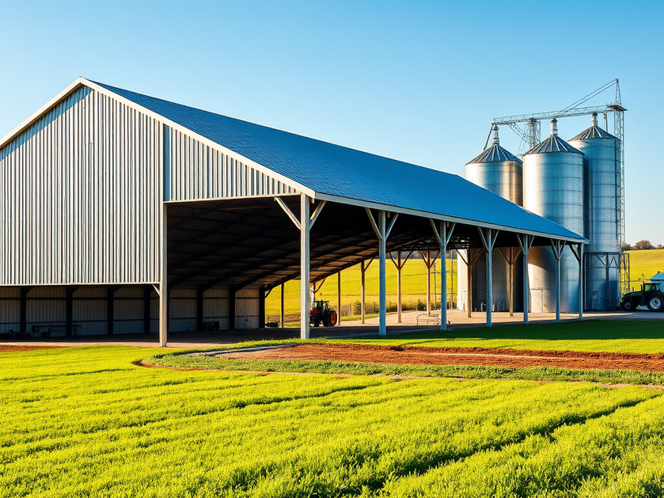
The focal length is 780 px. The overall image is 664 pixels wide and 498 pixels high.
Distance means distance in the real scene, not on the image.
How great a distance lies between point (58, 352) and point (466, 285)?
4679 cm

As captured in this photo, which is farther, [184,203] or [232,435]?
[184,203]

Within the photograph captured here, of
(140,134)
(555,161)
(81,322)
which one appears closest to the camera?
(140,134)

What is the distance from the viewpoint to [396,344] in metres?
29.8

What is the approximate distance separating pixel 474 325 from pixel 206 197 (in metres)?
23.2

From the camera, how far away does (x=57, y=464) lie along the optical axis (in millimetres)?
9214

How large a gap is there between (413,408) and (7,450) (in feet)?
21.5

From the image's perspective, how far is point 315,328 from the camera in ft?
152

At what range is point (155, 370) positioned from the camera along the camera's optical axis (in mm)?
20902

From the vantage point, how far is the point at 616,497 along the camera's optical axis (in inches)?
318

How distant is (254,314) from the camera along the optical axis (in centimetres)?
5702

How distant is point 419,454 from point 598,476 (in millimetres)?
2057

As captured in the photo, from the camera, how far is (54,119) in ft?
118

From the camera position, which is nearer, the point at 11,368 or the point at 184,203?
the point at 11,368

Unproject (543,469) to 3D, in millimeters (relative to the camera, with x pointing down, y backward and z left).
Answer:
(2506, -8951, -2395)

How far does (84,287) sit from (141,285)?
433cm

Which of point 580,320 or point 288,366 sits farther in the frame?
point 580,320

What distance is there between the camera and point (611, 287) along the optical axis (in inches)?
2702

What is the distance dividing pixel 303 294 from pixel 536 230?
25316 mm

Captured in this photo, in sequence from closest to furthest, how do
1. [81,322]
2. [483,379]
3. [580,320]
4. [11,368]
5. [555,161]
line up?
[483,379]
[11,368]
[81,322]
[580,320]
[555,161]

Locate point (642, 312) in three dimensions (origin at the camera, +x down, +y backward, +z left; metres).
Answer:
(5.15, -64.56, -25.22)

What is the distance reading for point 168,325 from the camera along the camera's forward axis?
4791 cm

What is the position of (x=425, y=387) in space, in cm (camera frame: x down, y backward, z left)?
(287, -1626, -193)
